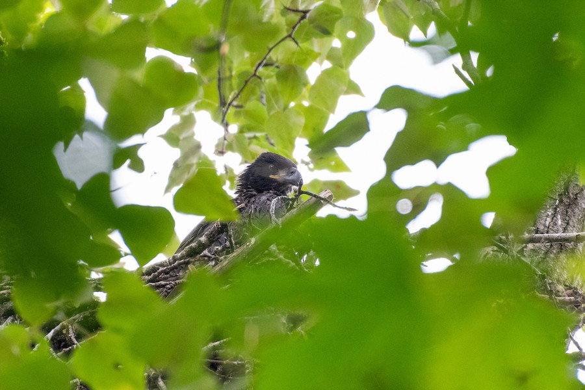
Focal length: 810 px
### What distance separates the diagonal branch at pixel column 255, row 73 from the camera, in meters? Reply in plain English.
The camera's distance to the diagonal branch at pixel column 255, row 73 comes out to 1.48 m.

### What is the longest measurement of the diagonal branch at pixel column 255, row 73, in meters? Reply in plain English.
End to end, the diagonal branch at pixel column 255, row 73 spans about 0.29 m.

